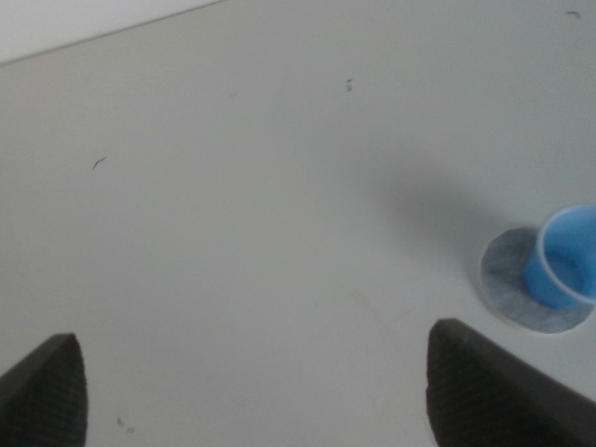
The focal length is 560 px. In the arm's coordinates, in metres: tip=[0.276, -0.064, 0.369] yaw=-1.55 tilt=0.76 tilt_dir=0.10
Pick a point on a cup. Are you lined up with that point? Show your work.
Cup: pixel (581, 272)
Going straight down, the gripper lands at: (292, 431)
Error right in the picture ≈ 0.223 m
Error up in the picture ≈ 0.104 m
Picture right, in the arm's axes = (cos(yaw), sin(yaw)) = (cos(-1.55), sin(-1.55)) = (0.021, -1.000)
Picture up, in the arm's axes = (-sin(yaw), cos(yaw)) = (1.000, 0.021)
Move = error right × picture right + error up × picture up = 0.223 × (0.021, -1.000) + 0.104 × (1.000, 0.021) = (0.109, -0.221) m
Target = tip + move = (0.276, -0.064) + (0.109, -0.221) = (0.385, -0.285) m
Distance to move = √(0.109² + (-0.221)²) = 0.246 m
Lined up (within 0.02 m)? 0.246 ≥ 0.02, so no
